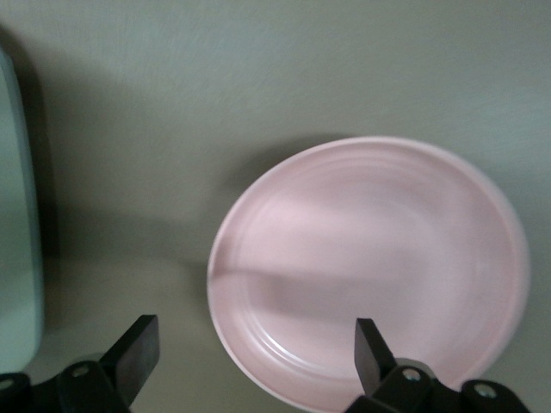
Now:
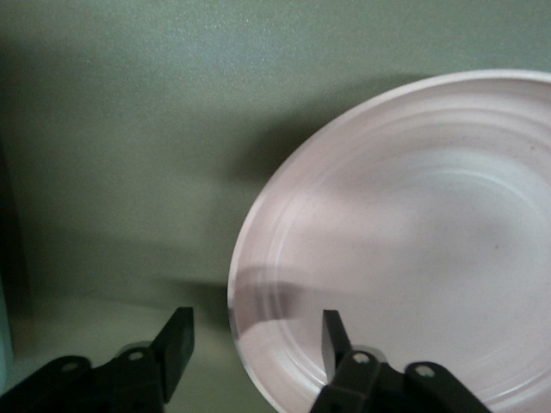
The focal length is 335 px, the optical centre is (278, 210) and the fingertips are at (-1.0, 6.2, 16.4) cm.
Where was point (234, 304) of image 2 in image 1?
[212, 282]
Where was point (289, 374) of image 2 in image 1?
[248, 338]
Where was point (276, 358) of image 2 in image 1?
[239, 325]
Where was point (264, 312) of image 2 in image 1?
[233, 286]
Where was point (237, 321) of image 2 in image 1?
[212, 296]
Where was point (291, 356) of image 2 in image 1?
[249, 323]
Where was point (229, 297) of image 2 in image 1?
[208, 276]
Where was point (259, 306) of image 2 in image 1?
[231, 282]
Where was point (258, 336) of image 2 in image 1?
[227, 306]
